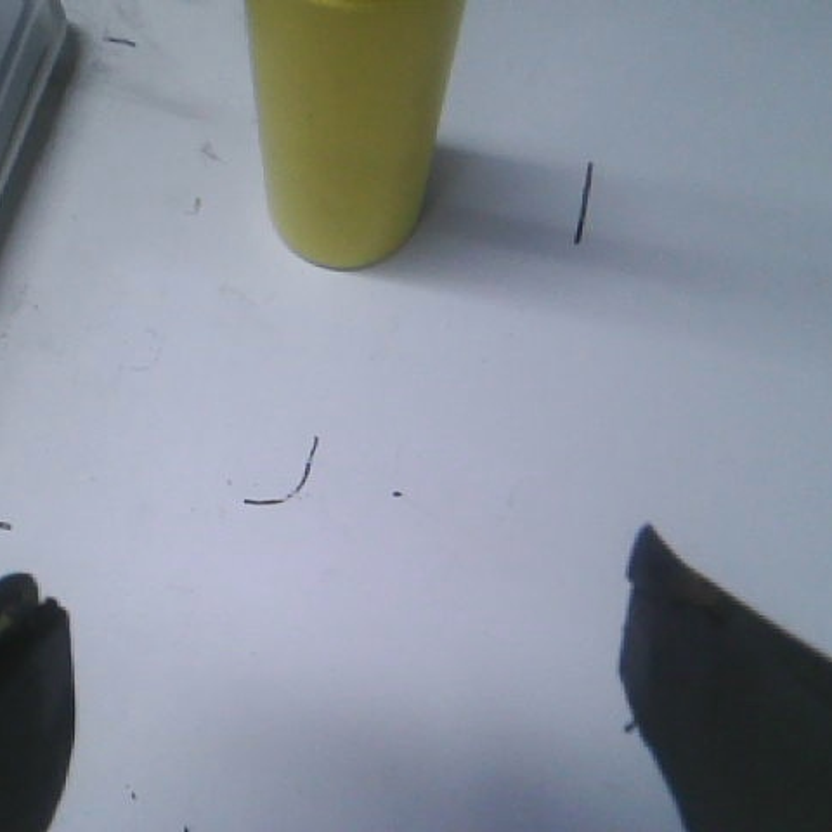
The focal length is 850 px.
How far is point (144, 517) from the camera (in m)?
0.312
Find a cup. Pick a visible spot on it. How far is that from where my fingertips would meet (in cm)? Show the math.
Where the fingertips would meet: at (346, 629), depth ~ 11.7 cm
Cup: at (351, 73), depth ~ 22.2 cm
Ahead = object depth - fingertip depth = 22.2 - 11.7 = 10.5 cm
Right of the fingertips ~ 0.4 cm
Down from the fingertips ~ -11.5 cm
Straight-line distance = sqrt(ahead**2 + right**2 + down**2) = sqrt(10.5**2 + 0.4**2 + (-11.5)**2) = 15.6 cm
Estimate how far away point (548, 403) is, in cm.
32.7
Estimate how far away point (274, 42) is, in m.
0.219
